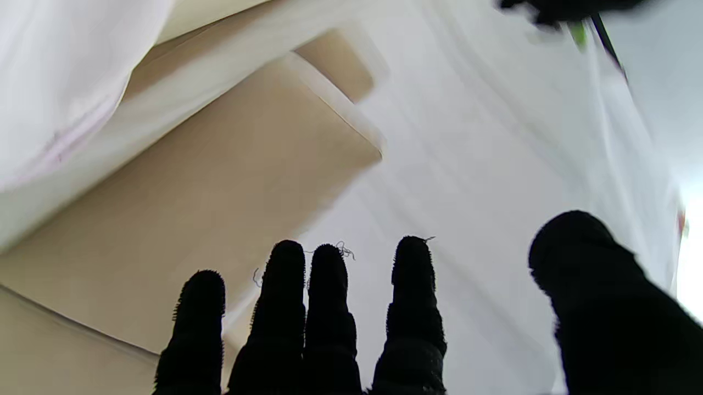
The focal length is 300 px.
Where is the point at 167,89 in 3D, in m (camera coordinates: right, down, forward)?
(-0.195, -0.123, 0.340)

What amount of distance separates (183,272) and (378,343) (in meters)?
0.28

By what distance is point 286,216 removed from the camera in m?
0.39

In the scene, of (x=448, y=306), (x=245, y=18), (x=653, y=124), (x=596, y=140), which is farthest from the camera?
(x=653, y=124)

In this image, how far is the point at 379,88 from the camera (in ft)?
1.66

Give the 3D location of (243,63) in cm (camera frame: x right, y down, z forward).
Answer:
(-12.3, -17.2, 38.5)

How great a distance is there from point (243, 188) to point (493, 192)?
0.45 m

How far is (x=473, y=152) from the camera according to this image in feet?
1.87

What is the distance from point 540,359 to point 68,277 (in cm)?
69.1

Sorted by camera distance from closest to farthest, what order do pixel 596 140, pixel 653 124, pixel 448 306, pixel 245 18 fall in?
pixel 245 18 < pixel 448 306 < pixel 596 140 < pixel 653 124

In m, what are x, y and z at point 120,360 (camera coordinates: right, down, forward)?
(-0.210, 0.157, 0.285)

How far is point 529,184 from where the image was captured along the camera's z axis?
59.1 centimetres

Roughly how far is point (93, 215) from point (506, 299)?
0.61m

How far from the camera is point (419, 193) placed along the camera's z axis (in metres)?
0.52

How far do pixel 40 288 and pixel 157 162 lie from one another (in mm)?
157

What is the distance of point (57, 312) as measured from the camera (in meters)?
0.27

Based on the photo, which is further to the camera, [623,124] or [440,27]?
[623,124]

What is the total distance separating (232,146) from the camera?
0.38 metres

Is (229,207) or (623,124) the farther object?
(623,124)

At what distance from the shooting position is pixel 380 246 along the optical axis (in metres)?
0.47

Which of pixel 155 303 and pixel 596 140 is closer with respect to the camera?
pixel 155 303

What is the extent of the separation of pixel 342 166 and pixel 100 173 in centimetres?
28.7

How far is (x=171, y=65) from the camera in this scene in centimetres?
34.6
